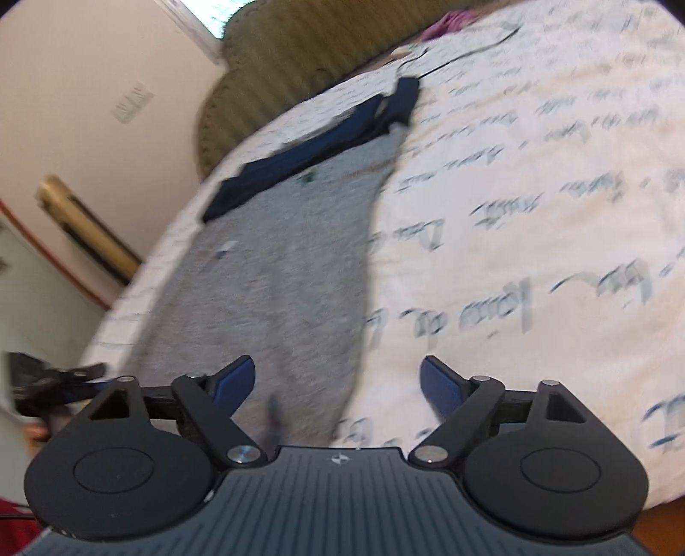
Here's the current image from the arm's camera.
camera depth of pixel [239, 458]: 5.5cm
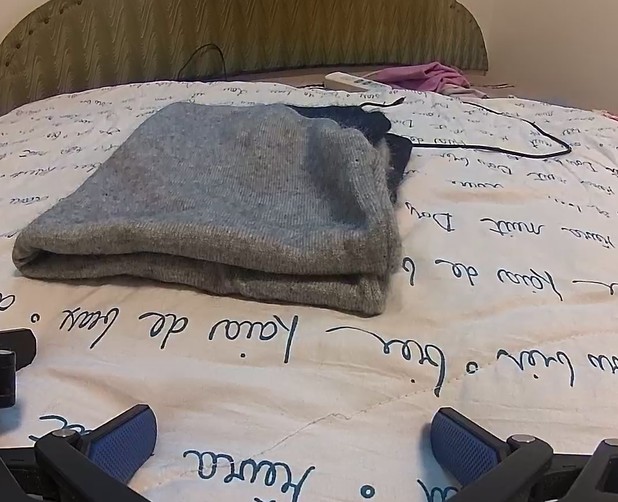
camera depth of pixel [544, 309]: 18.7cm
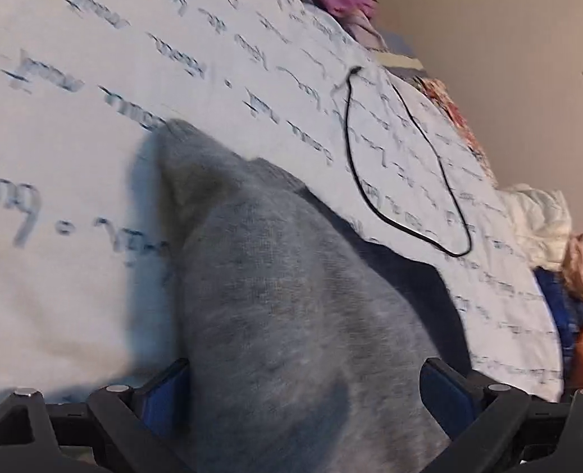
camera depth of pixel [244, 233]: 14.0cm
